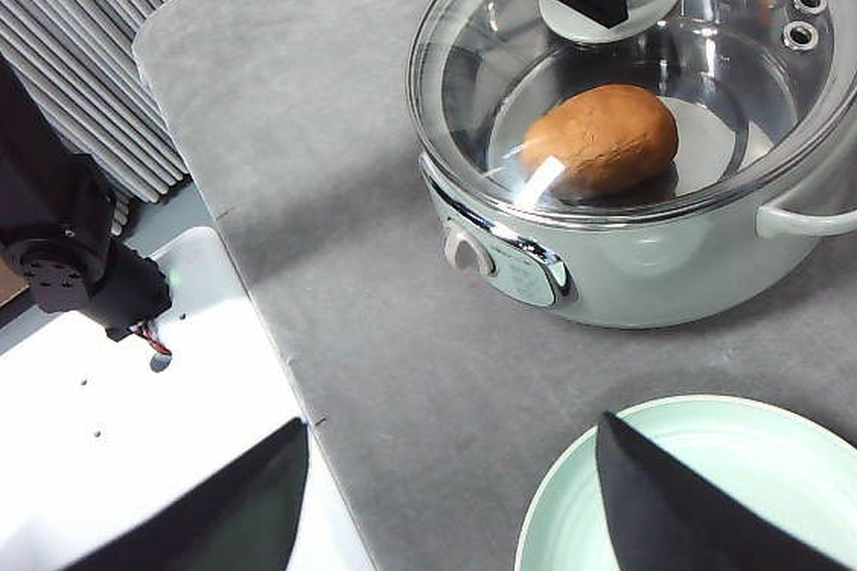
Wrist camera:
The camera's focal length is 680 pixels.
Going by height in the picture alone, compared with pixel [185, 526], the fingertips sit higher.
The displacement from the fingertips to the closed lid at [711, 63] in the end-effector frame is 0.170 m to the right, 0.038 m up and 0.361 m forward.
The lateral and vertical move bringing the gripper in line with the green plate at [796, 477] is 0.180 m to the right and 0.156 m down.
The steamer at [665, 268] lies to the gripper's right.
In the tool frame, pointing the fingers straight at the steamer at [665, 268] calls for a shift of 0.109 m to the right and 0.051 m down.
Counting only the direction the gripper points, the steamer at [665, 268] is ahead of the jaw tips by 0.219 m.
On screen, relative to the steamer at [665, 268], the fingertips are lower.
